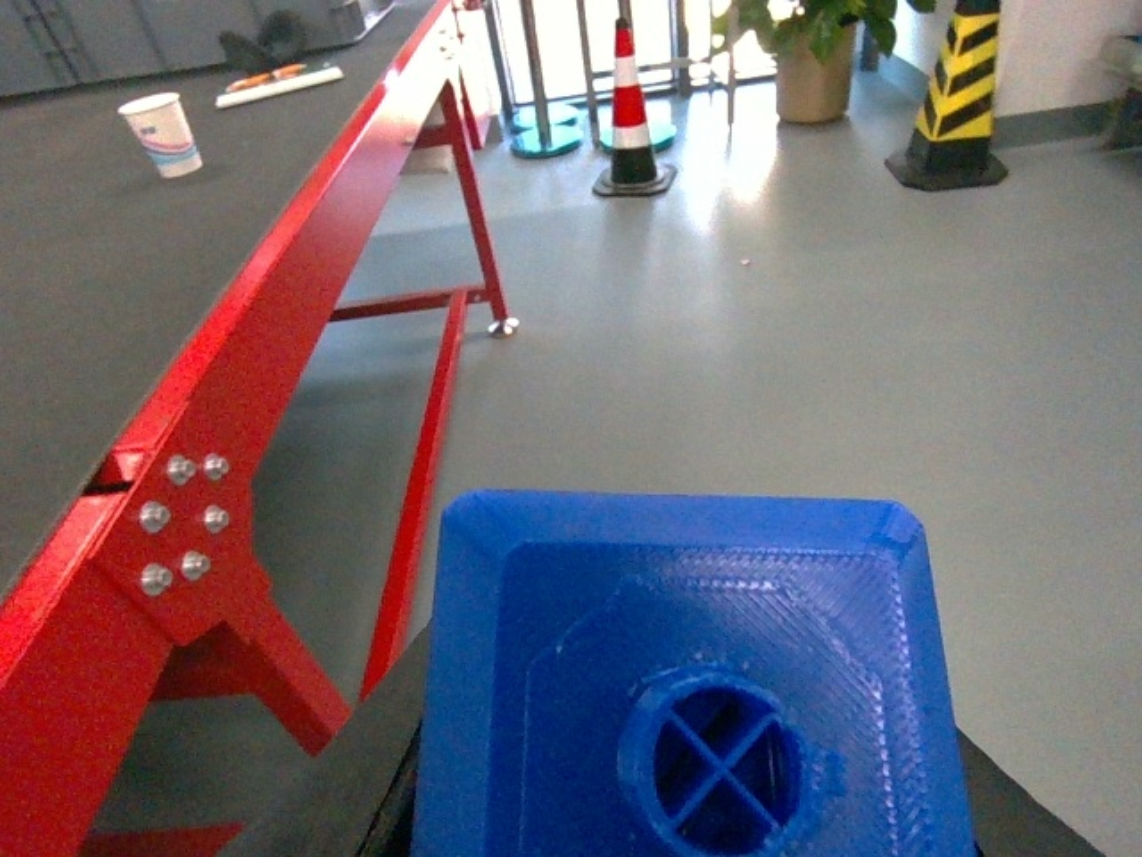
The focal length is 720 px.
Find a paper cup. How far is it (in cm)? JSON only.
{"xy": [159, 133], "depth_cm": 92.5}
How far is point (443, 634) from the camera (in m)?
0.07
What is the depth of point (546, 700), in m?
0.06
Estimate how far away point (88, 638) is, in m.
0.41
